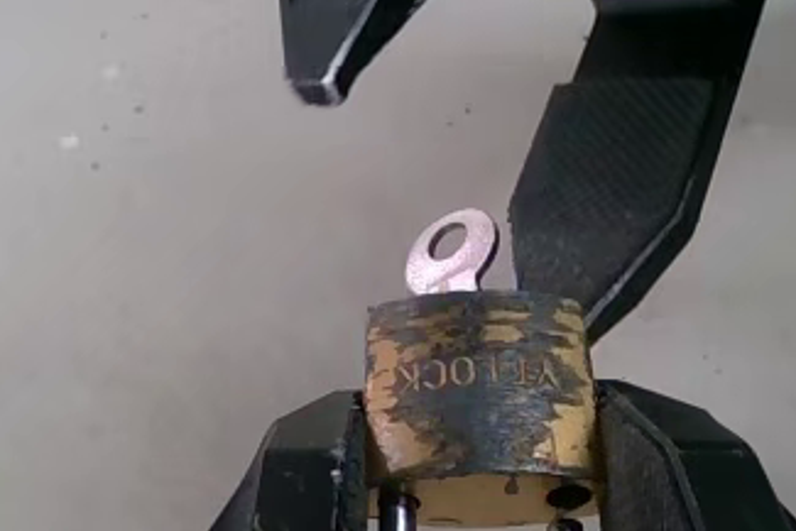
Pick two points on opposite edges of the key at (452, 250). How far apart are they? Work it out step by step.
Physical size ≈ 1.0 cm
Endpoints: (407, 255), (495, 247)
Size in the image = sqrt((495 - 407)^2 + (255 - 247)^2) = 88 px
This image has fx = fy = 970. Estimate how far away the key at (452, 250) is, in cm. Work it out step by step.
Depth = focal length * physical size / size in the image = 970 * 1.0 / 88 = 11.0 cm
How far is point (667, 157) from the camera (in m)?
0.142
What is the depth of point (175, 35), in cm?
30.3
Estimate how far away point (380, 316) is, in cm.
10.4
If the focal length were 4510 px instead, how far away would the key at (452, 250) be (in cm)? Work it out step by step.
Depth = focal length * physical size / size in the image = 4510 * 1.0 / 88 = 51.2 cm
